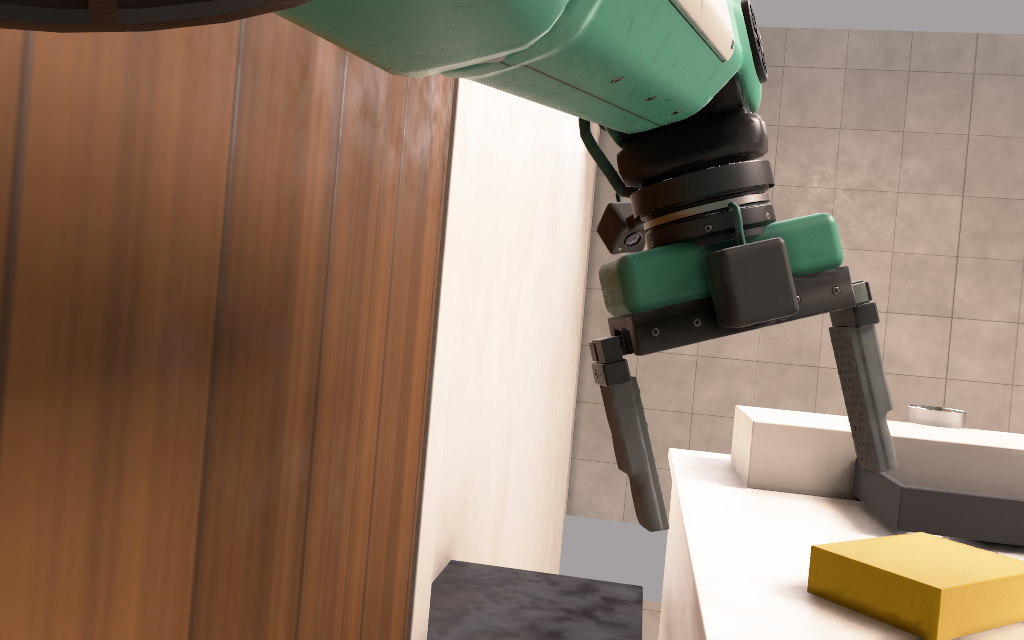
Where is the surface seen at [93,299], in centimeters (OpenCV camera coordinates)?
(-14.2, -0.7, 27.7)

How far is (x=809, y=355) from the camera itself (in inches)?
162.39

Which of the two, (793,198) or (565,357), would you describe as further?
(793,198)

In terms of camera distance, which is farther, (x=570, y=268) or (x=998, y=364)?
(x=998, y=364)

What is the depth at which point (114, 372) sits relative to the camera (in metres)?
0.292

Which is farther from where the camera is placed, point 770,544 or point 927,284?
point 927,284

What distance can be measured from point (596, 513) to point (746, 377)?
3.442ft

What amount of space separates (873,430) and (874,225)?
4049 millimetres

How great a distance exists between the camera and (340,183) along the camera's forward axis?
1.588ft

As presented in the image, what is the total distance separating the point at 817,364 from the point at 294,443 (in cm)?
402.7

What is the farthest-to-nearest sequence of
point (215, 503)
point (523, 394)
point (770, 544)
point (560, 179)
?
1. point (560, 179)
2. point (523, 394)
3. point (770, 544)
4. point (215, 503)

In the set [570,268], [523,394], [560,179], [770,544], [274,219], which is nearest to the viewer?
[274,219]

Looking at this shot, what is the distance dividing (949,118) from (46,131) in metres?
4.515

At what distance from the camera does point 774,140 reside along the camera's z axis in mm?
4158

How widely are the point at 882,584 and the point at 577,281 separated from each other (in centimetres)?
211.3

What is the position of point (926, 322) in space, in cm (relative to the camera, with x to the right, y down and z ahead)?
(204.4, 1.2, 403.7)

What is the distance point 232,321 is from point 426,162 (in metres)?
0.319

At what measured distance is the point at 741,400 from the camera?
4177 mm

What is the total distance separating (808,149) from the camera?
162.65 inches

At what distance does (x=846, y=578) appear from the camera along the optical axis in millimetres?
526

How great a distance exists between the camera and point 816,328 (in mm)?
4120

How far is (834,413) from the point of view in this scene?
4104mm

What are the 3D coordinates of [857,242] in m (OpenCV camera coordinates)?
(1.727, -0.387, 4.091)
